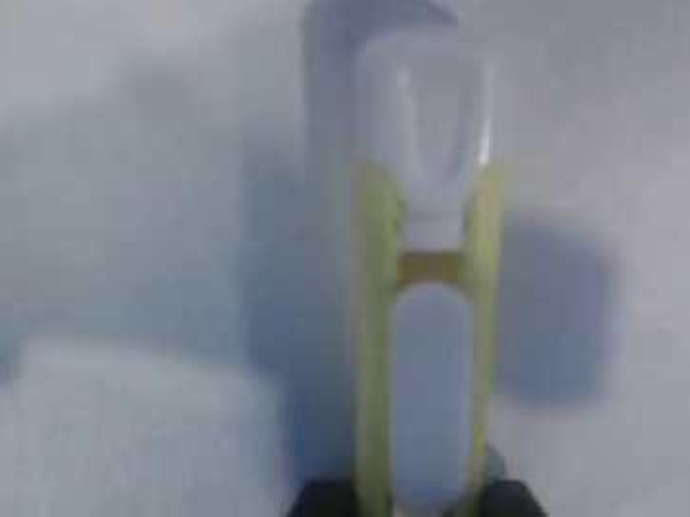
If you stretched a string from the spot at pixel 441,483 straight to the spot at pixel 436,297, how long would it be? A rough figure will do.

approximately 22 mm

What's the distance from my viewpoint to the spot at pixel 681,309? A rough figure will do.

approximately 112 mm

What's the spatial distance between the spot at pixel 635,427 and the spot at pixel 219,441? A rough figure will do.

approximately 52 mm

